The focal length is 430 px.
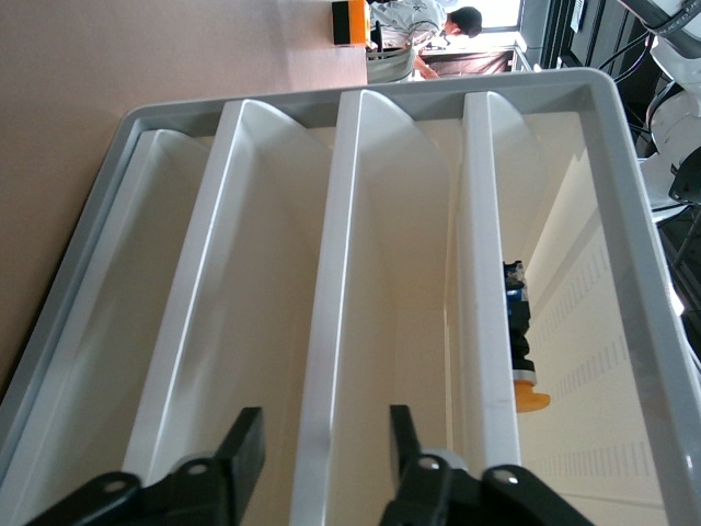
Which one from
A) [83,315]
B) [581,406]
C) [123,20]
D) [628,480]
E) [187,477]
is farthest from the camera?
[123,20]

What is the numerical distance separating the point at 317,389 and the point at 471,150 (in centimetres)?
13.9

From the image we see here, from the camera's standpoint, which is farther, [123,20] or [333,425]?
[123,20]

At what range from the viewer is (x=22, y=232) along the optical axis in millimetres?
204

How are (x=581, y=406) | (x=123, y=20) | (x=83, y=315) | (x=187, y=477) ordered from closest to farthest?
(x=187, y=477) → (x=83, y=315) → (x=581, y=406) → (x=123, y=20)

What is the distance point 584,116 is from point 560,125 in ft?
0.052

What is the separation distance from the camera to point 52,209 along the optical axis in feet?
0.721

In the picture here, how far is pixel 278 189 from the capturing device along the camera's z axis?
280mm

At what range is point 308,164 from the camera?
0.271m

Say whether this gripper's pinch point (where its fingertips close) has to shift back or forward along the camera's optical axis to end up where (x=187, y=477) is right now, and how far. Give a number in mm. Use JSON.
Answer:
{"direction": "back", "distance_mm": 53}

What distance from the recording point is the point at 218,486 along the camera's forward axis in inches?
4.25

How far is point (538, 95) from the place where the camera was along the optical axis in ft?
0.774

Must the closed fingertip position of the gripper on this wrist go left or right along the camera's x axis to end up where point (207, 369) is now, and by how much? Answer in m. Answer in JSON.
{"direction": "left", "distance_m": 0.058}

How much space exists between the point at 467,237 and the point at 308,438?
0.111 metres

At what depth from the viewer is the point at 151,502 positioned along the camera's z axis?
10.8 centimetres

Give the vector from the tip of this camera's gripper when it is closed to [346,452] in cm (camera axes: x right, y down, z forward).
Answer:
(0.7, 1.4, 1.1)

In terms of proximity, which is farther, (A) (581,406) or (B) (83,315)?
(A) (581,406)

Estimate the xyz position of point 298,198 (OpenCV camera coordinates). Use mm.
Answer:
(-38, -47, 288)

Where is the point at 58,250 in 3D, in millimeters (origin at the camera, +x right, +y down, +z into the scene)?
(-157, -9, 224)

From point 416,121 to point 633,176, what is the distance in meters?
0.117

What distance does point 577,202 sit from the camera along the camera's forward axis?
0.805 feet

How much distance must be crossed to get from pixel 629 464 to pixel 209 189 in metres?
0.235

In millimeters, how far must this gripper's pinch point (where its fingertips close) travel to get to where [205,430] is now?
67

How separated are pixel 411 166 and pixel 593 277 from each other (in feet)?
0.391

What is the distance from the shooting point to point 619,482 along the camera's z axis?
19.6cm

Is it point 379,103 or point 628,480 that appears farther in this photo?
point 379,103

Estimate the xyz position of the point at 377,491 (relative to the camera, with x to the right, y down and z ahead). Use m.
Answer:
(0.012, 0.114, 0.215)
